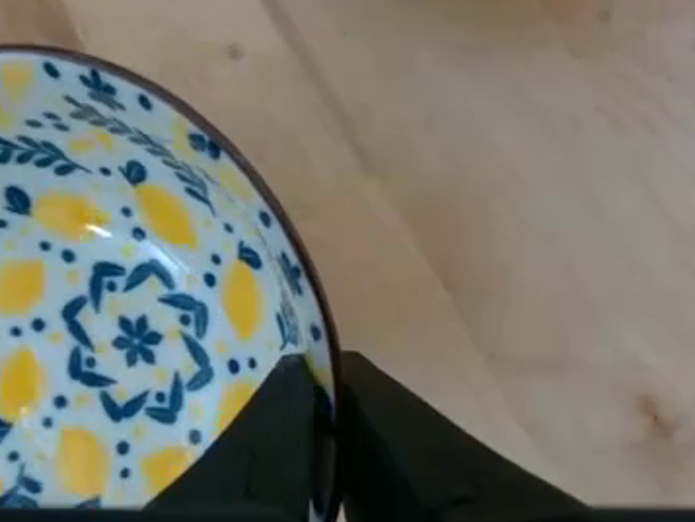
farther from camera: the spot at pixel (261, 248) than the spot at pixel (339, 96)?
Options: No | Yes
No
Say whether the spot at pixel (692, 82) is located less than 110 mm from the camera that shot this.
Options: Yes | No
No
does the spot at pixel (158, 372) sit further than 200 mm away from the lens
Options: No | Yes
No
